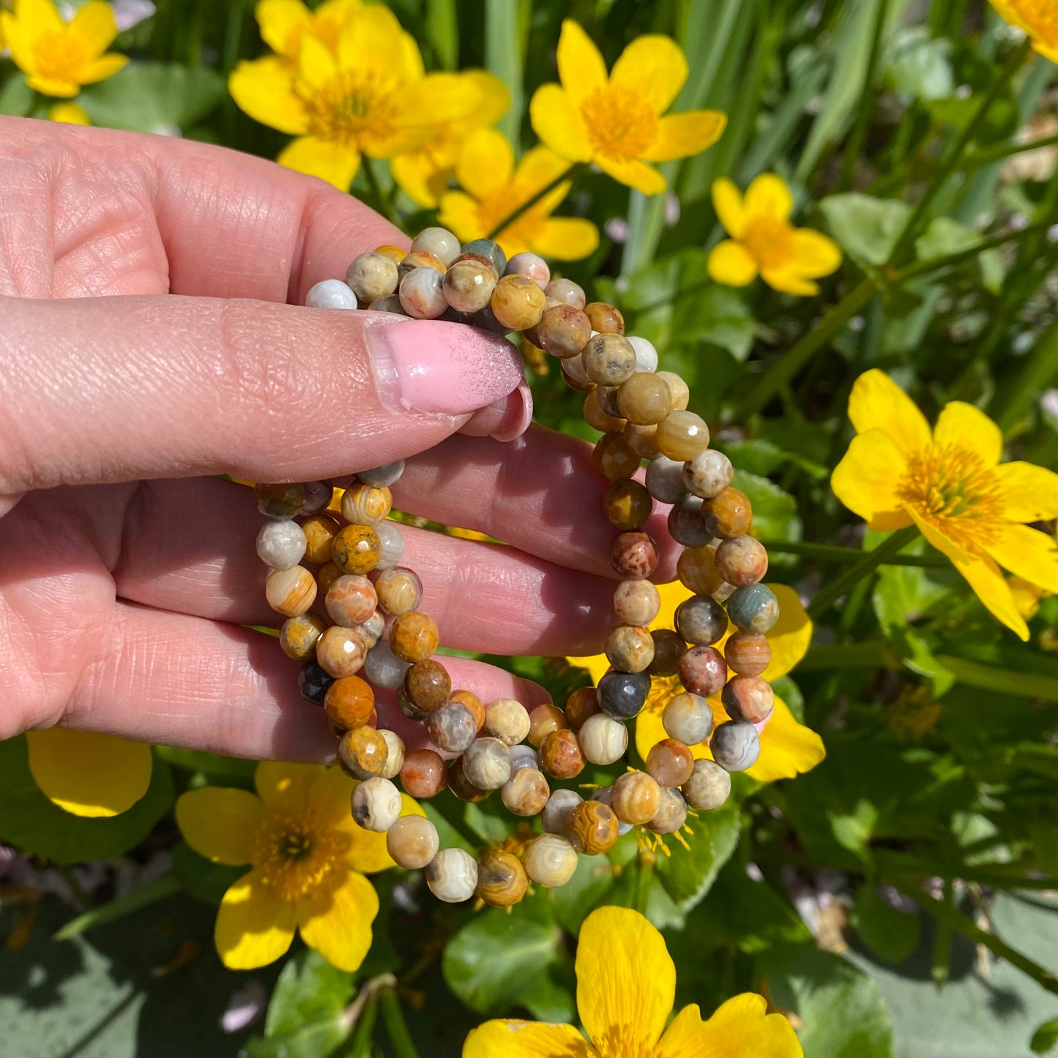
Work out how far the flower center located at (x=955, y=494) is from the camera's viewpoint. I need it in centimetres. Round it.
Its depth is about 20 cm.
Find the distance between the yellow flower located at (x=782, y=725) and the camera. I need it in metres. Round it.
Roughly 0.19 m.
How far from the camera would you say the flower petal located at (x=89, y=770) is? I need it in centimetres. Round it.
That's 19 cm.
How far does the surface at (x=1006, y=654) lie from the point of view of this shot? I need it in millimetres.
Around 214 mm.
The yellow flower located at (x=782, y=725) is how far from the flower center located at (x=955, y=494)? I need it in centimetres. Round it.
About 4 cm, straight-line.
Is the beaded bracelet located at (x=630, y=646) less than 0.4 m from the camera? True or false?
True
